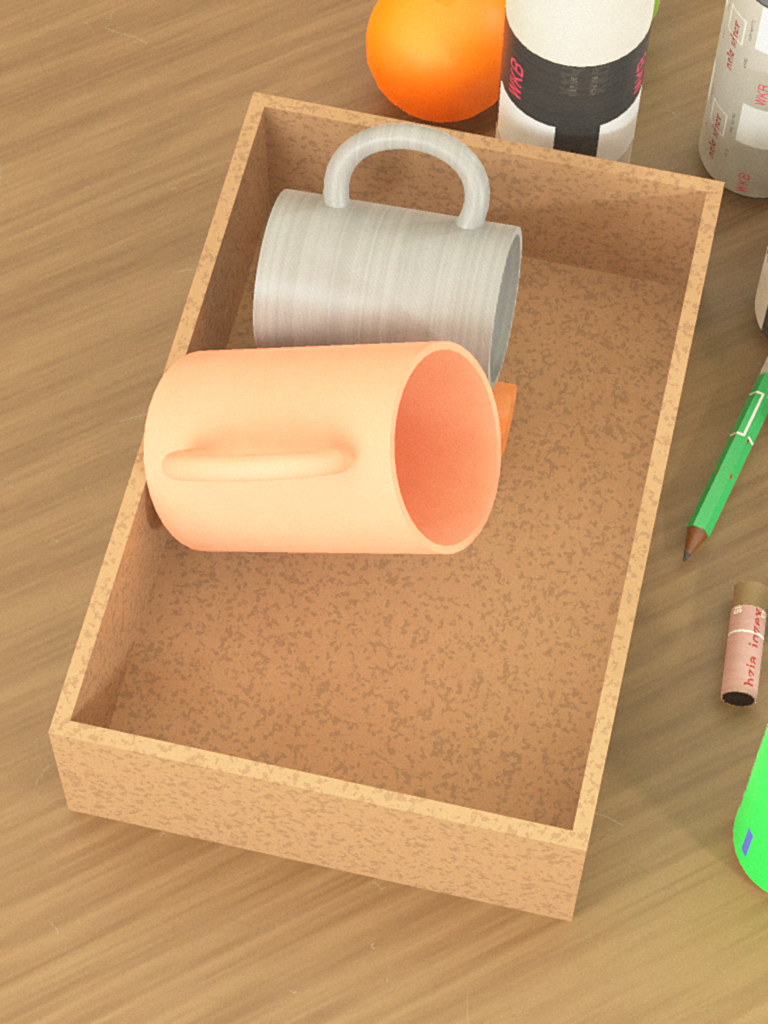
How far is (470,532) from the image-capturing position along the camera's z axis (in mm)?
977

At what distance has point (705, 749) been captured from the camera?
1.02 metres

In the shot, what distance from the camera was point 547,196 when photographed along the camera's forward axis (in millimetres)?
1085

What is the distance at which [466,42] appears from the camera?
3.655 ft

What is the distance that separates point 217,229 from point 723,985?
361mm

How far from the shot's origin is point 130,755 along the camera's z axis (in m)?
0.94

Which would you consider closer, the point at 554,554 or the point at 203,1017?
the point at 203,1017

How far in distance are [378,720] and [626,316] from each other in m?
0.22

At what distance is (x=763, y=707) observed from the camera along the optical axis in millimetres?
1029

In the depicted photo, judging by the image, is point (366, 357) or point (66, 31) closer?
point (366, 357)

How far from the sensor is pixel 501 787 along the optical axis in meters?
1.01

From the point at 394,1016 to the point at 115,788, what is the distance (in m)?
0.14

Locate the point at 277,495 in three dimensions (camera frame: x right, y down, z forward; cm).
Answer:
(-4.0, -0.6, 96.0)

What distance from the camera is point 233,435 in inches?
38.04

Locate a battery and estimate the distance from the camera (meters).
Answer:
(745, 643), 1.026 meters

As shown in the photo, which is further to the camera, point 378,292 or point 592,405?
point 592,405

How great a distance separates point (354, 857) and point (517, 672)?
107mm

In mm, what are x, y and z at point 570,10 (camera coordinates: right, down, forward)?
(73, -197, 1012)
